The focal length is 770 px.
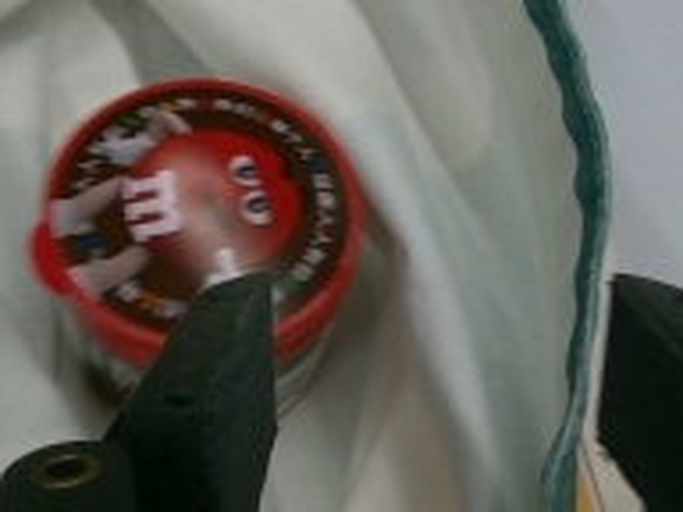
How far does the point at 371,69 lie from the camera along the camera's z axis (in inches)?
7.97

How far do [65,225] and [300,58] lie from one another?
8.3 centimetres

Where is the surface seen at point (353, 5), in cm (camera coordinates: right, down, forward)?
(0.4, -7.0, 21.7)

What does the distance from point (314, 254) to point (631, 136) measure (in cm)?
17.6

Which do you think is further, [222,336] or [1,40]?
[1,40]

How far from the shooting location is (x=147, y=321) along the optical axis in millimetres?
145

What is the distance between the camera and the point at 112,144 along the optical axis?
0.527 feet

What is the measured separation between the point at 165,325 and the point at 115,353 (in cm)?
1.6

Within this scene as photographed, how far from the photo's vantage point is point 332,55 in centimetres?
20.5

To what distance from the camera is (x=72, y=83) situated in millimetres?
243

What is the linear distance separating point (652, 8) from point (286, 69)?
188 millimetres

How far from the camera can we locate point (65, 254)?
0.489ft

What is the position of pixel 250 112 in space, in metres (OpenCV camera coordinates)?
(-0.019, -0.031, 0.169)

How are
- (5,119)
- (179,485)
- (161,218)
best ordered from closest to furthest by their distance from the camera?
(179,485) < (161,218) < (5,119)

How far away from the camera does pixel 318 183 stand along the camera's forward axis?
0.537 feet

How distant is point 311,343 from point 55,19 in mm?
149

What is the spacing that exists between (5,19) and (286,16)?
89mm

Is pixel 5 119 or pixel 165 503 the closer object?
pixel 165 503

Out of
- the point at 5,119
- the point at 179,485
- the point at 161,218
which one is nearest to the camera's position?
the point at 179,485

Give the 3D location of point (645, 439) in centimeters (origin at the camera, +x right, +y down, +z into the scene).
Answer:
(3.5, 2.1, 8.7)

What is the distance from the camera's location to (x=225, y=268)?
150 mm

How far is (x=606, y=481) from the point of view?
0.714ft

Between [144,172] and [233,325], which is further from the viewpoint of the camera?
[144,172]
